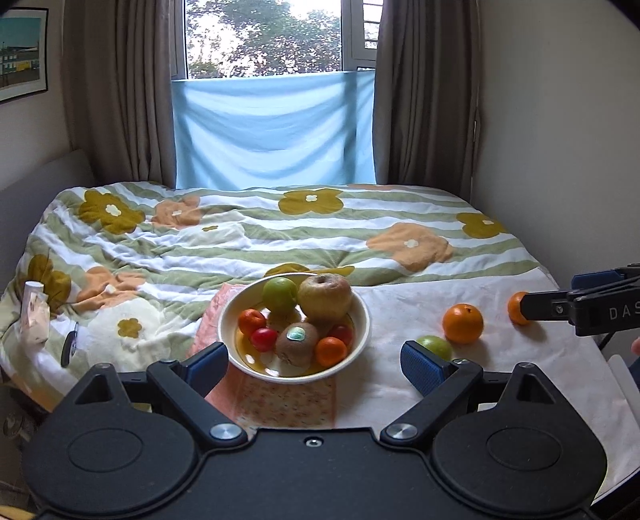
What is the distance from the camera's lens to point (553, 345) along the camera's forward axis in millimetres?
345

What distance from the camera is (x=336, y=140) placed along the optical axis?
4.972 feet

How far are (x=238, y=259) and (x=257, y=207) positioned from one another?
1.081ft

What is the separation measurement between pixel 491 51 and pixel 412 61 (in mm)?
422

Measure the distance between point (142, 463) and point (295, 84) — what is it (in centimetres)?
165.1

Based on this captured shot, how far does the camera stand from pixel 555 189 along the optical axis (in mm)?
816

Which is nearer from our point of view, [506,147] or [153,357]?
[153,357]

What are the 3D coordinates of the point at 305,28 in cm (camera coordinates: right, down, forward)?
(-4.3, -130.6, 115.4)

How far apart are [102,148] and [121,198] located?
0.419 m

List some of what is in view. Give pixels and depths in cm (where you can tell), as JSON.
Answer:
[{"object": "pink towel", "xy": [276, 400], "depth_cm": 31.7}, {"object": "green fruit", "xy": [436, 346]}, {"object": "cream bowl", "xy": [362, 320], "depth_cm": 38.1}, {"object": "small bottle", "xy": [34, 310]}, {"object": "brownish apple", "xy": [325, 296], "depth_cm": 37.2}, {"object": "kiwi", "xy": [297, 342], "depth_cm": 33.6}]

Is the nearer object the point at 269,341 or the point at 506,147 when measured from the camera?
the point at 269,341

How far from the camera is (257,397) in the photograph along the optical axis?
32.0 centimetres

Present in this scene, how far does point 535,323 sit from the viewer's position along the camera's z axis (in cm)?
39.0

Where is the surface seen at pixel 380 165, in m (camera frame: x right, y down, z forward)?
(0.360, -0.609, 1.507)

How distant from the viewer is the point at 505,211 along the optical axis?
1.161 m

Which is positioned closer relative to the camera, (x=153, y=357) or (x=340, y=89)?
(x=153, y=357)

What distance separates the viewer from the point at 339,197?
1.204 m

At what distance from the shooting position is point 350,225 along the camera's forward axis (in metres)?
1.044
